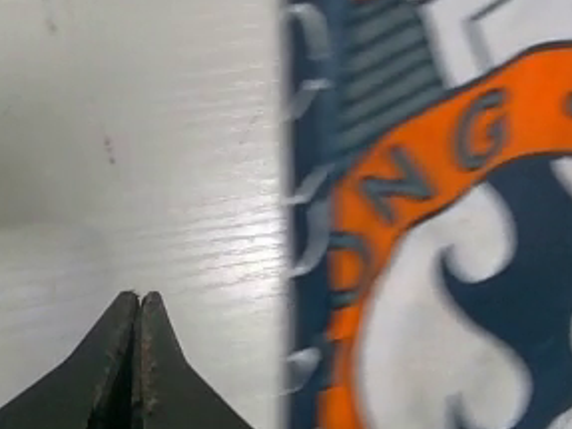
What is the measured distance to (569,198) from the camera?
0.763 feet

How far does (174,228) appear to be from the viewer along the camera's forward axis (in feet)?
0.586

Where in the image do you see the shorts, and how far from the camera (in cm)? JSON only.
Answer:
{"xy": [527, 192], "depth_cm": 22.5}

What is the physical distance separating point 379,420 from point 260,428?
3.8 centimetres

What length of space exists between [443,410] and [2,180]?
147 millimetres

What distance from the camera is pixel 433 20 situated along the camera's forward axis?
0.632ft

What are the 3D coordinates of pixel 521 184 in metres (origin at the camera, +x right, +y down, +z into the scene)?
(0.062, -0.008, 0.223)

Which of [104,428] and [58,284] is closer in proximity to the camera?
[104,428]

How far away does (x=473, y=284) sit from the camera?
0.746ft

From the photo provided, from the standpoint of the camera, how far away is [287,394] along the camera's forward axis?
210 millimetres

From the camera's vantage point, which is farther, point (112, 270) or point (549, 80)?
point (549, 80)

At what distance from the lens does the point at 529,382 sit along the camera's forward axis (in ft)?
0.824

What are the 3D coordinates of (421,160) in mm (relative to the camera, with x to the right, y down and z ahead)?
(33, -14, 205)

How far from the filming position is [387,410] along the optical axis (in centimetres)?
22.8

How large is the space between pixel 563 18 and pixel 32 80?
0.443 feet

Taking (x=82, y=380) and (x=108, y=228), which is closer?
(x=82, y=380)

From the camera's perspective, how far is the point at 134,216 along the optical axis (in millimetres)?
173

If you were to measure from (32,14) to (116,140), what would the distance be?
0.104ft
